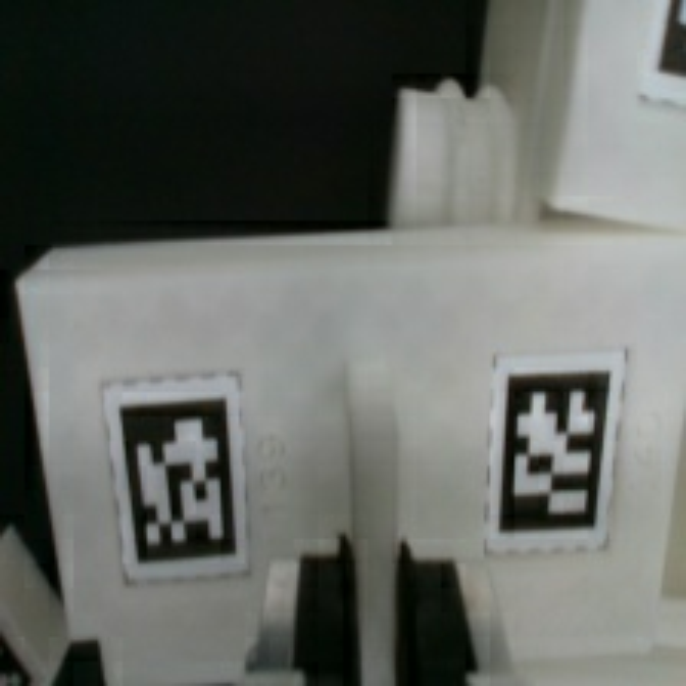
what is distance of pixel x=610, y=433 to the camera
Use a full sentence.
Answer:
The distance from the camera to pixel x=610, y=433 is 11.6 centimeters.
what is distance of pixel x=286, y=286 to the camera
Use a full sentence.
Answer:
The distance from the camera to pixel x=286, y=286 is 10.6 centimeters.
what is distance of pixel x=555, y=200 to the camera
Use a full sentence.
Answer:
The distance from the camera to pixel x=555, y=200 is 8.8 centimeters.
